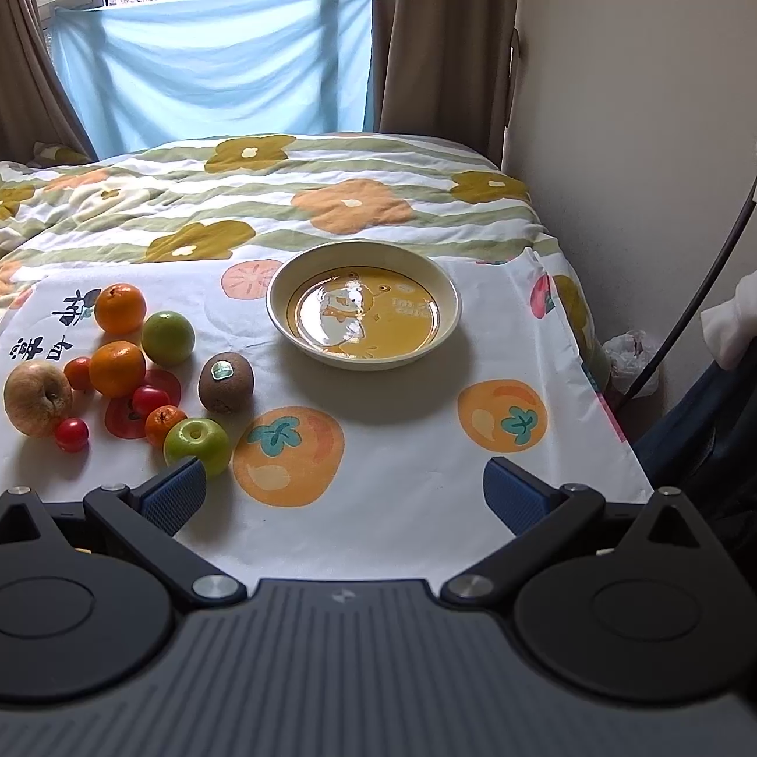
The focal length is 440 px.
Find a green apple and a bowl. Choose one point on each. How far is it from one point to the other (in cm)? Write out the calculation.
Green apple: pixel (201, 437), depth ≈ 30.9 cm
Bowl: pixel (359, 306), depth ≈ 47.2 cm
Gap in the image plane ≈ 17.0 cm
Depth gap = 47.2 - 30.9 = 16.3 cm
Total distance = √(gap in the image plane² + depth gap²) = √(17.0² + 16.3²) = 23.6 cm
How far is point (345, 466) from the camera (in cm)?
34.4
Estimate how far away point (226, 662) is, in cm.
4.1
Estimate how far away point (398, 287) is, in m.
0.492
